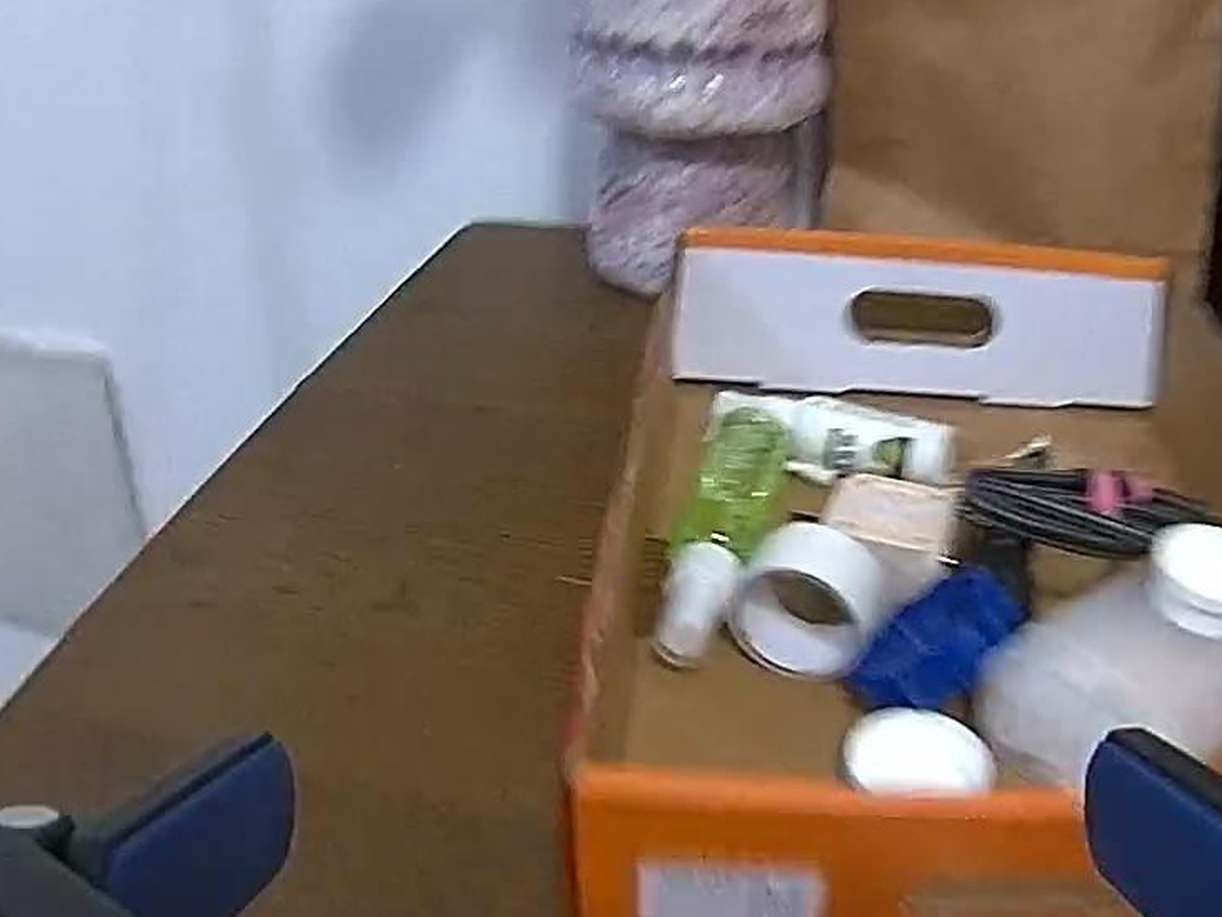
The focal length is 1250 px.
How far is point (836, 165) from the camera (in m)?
0.675
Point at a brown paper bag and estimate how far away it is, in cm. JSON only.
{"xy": [1034, 39], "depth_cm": 59.8}
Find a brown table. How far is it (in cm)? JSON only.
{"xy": [369, 556], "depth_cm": 46.7}
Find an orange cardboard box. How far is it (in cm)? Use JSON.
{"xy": [866, 891], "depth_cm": 28.5}
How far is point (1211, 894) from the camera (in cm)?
10.5
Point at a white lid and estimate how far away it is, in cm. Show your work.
Pixel: (914, 754)
Edges: (841, 749), (990, 753)
Span in pixels = √((990 - 841)² + (753 - 749)²) = 149 px
Real span ≈ 4.5 cm
Depth = focal length × real span / span in pixels = 1250 × 4.5 / 149 = 37.8 cm
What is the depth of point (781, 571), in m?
0.398
